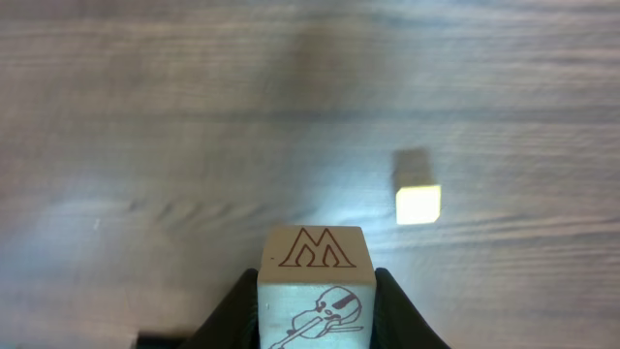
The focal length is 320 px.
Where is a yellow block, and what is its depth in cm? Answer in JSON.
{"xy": [418, 199], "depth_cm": 23.7}
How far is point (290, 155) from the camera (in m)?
0.267
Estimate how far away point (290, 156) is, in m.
0.268
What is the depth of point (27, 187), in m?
0.322
